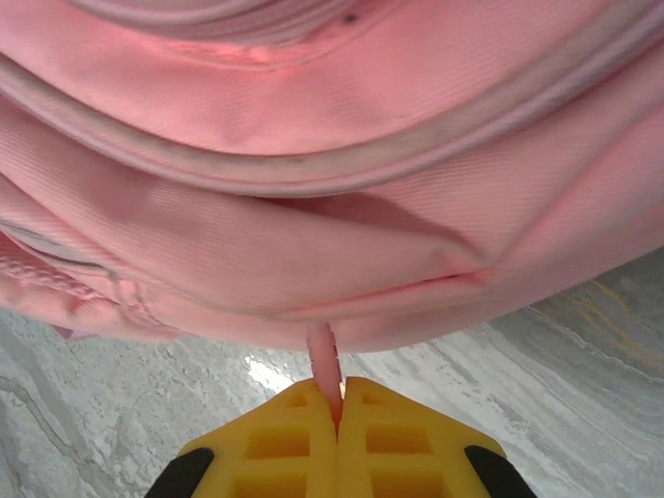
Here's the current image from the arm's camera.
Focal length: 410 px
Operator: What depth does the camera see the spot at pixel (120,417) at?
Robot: Approximately 20.8 centimetres.
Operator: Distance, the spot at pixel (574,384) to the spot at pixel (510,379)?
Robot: About 2.1 centimetres apart.
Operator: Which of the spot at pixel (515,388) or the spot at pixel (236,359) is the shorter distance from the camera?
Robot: The nearer one is the spot at pixel (515,388).
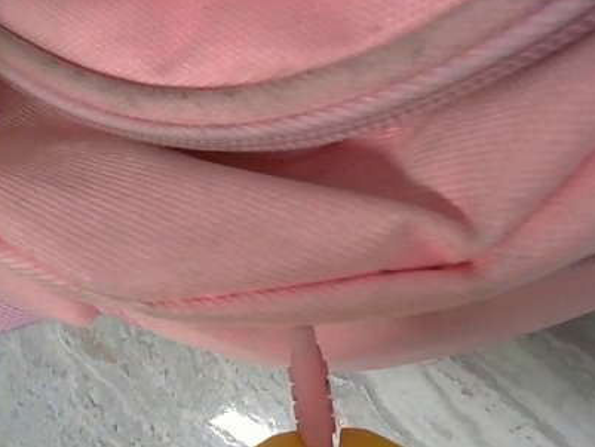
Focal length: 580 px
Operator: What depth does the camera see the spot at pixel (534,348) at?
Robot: Approximately 14.0 centimetres.
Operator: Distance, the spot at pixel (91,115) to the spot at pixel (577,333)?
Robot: About 11.9 centimetres apart.
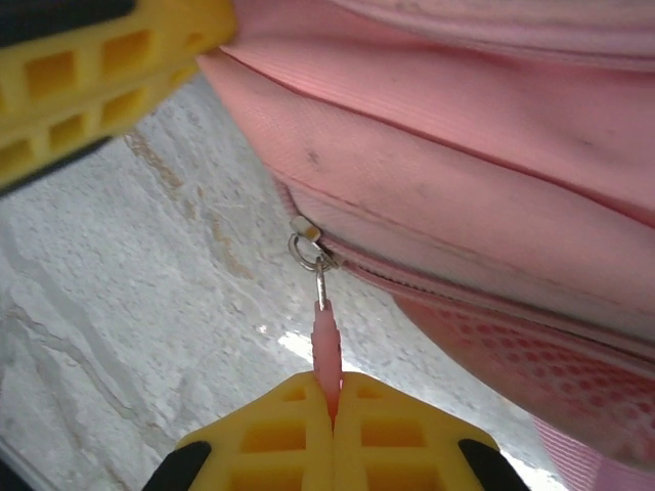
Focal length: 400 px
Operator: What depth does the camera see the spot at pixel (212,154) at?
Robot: Approximately 17.4 centimetres.
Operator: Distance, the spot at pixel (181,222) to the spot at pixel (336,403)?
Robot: About 13.2 centimetres apart.
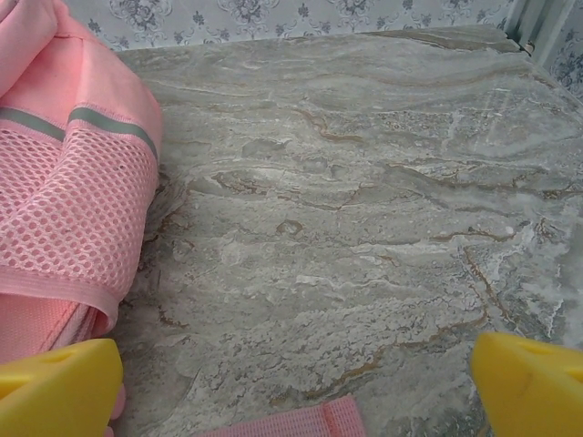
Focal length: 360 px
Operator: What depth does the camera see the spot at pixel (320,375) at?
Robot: Approximately 15.3 centimetres.
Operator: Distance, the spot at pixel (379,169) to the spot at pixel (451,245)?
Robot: About 7.0 centimetres apart.
